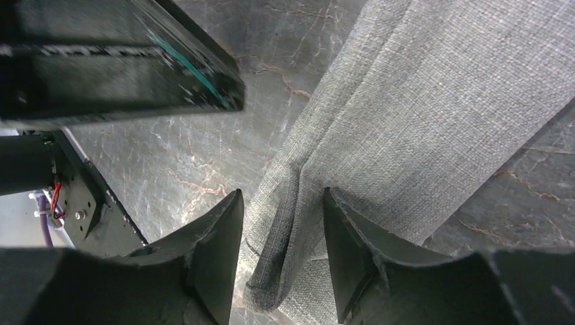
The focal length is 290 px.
point (310, 286) distance from lens: 163 millimetres
point (129, 14) range from camera: 96 millimetres
nearer item, point (234, 292) vs point (538, 109): Point (538, 109)
point (404, 138) or point (83, 19) farther away: Point (404, 138)
range to point (136, 127): 256 millimetres
